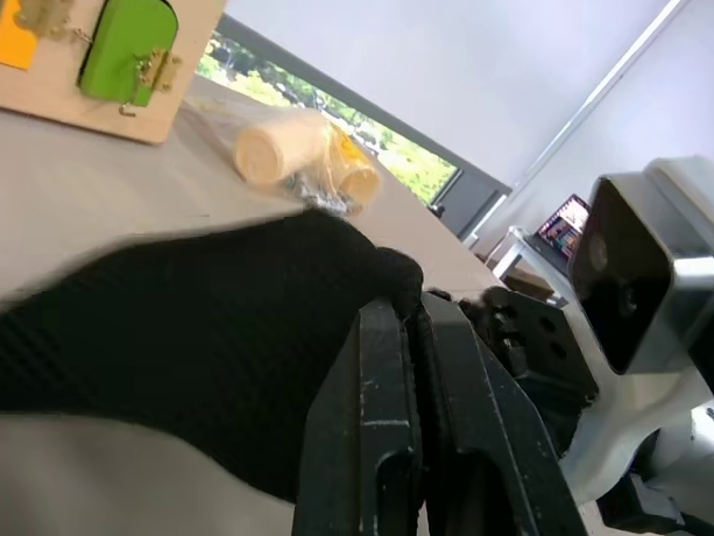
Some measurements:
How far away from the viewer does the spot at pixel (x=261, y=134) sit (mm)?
367 millimeters

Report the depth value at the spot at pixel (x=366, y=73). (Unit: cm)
86.7 centimeters

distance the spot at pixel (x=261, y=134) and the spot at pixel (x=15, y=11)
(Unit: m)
0.168 meters

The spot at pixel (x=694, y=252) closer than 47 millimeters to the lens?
No

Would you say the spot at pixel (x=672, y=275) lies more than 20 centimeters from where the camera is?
No

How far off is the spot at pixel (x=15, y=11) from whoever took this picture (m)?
0.230 meters

